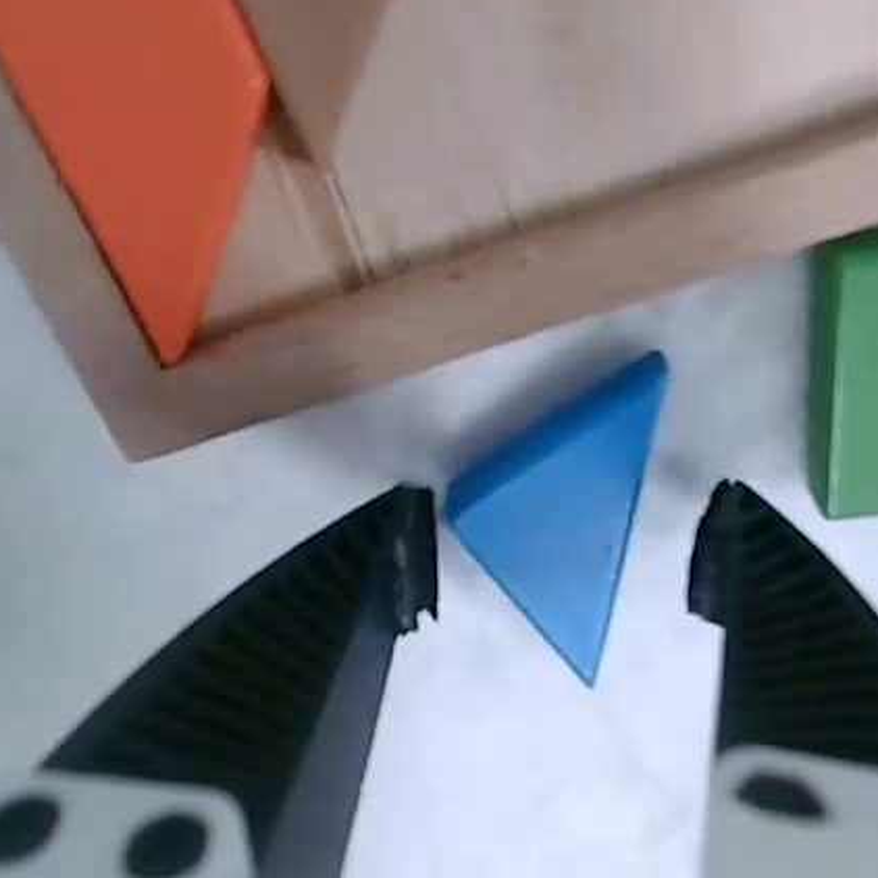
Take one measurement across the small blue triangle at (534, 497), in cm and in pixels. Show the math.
Actual size ≈ 2.4 cm
Edges: (457, 478), (632, 521)
Size in pixels = √((632 - 457)² + (521 - 478)²) = 180 px
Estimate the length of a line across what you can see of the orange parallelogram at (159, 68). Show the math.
Actual size ≈ 2.6 cm
Edges: (35, 132), (246, 24)
Size in pixels = √((246 - 35)² + (132 - 24)²) = 237 px
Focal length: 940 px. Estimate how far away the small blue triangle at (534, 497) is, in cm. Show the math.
Distance from the camera = focal length · actual size / size in pixels = 940 · 2.4 / 180 = 12.5 cm
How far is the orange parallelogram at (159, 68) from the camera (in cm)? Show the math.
Distance from the camera = focal length · actual size / size in pixels = 940 · 2.6 / 237 = 10.3 cm
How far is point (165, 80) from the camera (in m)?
0.10
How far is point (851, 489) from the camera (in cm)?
11.9
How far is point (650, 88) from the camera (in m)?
0.11
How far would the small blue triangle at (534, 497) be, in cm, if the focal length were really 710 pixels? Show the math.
Distance from the camera = focal length · actual size / size in pixels = 710 · 2.4 / 180 = 9.5 cm
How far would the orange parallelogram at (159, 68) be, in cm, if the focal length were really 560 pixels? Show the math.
Distance from the camera = focal length · actual size / size in pixels = 560 · 2.6 / 237 = 6.1 cm
